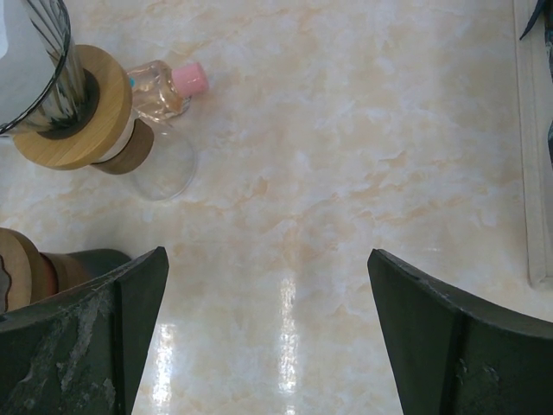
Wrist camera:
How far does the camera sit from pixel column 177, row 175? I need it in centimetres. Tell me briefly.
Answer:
In this image, the depth of pixel column 177, row 175 is roughly 38.6 centimetres.
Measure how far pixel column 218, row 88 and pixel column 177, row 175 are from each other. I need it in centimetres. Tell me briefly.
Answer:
Measured point to point, pixel column 218, row 88 and pixel column 177, row 175 are 11.4 centimetres apart.
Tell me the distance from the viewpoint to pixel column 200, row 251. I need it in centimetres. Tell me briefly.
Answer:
Pixel column 200, row 251 sits 36.2 centimetres from the camera.
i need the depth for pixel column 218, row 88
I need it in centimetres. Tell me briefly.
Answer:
The distance between the lens and pixel column 218, row 88 is 40.0 centimetres.
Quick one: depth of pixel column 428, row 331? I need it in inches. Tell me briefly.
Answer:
The distance between the lens and pixel column 428, row 331 is 3.7 inches.
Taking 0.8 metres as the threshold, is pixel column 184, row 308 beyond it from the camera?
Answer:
No.
